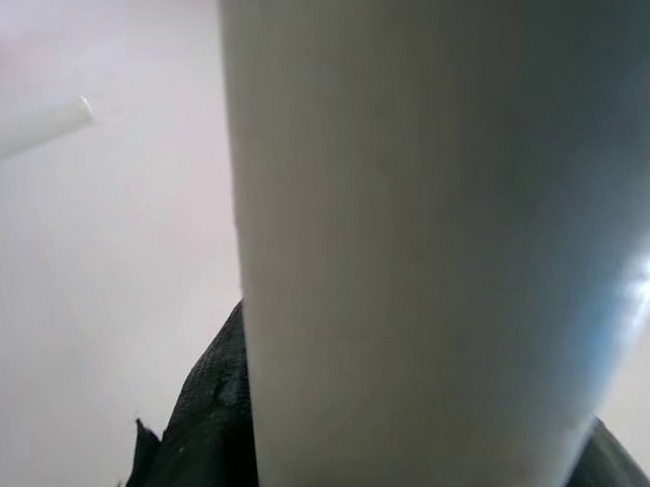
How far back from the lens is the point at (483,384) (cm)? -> 5.9 centimeters
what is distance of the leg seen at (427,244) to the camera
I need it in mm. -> 58 millimeters
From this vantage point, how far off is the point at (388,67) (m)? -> 0.061 meters
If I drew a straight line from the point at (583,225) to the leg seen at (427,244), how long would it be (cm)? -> 2.4 centimeters
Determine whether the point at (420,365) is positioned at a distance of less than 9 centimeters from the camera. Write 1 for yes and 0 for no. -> 1
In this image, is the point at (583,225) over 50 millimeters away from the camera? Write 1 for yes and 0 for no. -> 1
